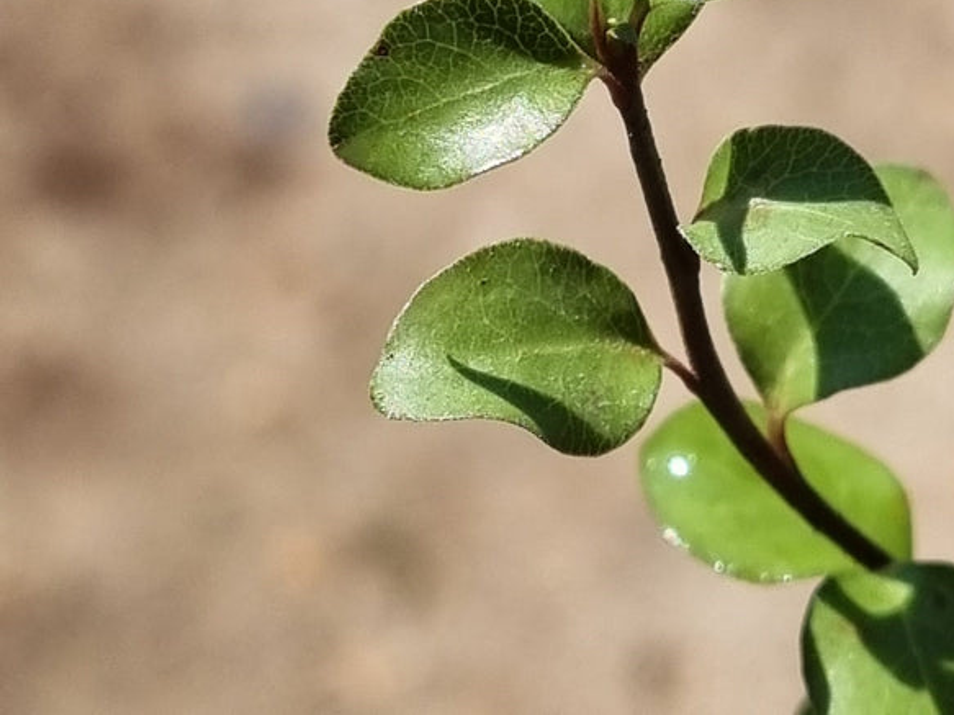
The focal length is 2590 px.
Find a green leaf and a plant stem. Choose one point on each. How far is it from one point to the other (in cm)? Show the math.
Green leaf: pixel (524, 347), depth ≈ 18.1 cm
Plant stem: pixel (699, 324), depth ≈ 17.6 cm
Offset in the image plane ≈ 1.2 cm
Depth offset = 18.1 - 17.6 = 0.5 cm
Total distance = √(offset in the image plane² + depth offset²) = √(1.2² + 0.5²) = 1.3 cm
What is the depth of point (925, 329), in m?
0.208
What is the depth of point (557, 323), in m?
0.183
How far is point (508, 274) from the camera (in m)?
0.181
